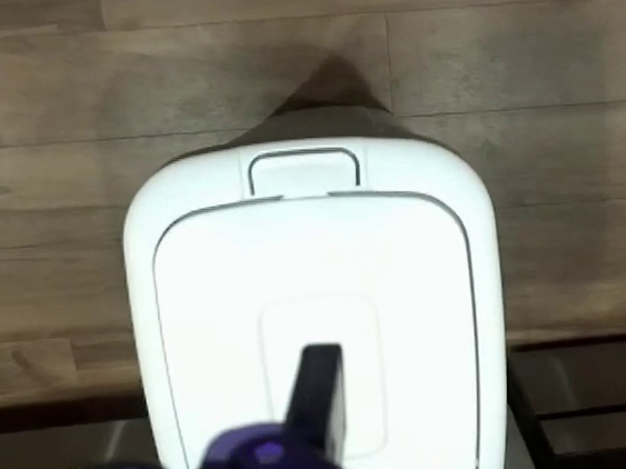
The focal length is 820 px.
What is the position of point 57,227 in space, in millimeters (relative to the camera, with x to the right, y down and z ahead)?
(-381, -8, 1298)

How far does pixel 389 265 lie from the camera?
65.9 cm

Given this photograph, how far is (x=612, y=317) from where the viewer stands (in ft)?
4.17

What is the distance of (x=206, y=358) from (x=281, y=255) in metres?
0.11

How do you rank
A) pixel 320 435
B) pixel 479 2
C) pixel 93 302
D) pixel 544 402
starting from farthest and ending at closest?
pixel 93 302 > pixel 479 2 > pixel 544 402 > pixel 320 435

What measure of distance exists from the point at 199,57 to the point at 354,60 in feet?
0.73

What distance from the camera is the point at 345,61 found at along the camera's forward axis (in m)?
1.21

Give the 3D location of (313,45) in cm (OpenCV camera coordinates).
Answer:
(0.4, -27.2, 121.3)

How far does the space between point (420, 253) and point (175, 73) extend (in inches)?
27.14

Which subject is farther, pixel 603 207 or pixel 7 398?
pixel 7 398

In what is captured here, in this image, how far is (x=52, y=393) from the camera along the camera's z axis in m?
1.36

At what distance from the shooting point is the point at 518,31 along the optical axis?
118.6 centimetres

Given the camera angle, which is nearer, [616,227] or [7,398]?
[616,227]

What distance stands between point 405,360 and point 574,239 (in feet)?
2.18

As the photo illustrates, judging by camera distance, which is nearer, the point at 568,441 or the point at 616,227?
the point at 568,441

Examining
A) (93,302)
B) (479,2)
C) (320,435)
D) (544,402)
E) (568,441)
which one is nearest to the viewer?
(320,435)

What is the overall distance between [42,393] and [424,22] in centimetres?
83.3

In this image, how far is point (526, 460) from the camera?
98.5cm

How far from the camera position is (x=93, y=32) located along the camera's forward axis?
1233mm

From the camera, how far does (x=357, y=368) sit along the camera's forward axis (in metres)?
0.68

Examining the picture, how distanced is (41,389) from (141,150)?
1.393 ft

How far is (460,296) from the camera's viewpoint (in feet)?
2.19

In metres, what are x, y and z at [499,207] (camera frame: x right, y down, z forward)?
(0.289, -0.042, 1.242)
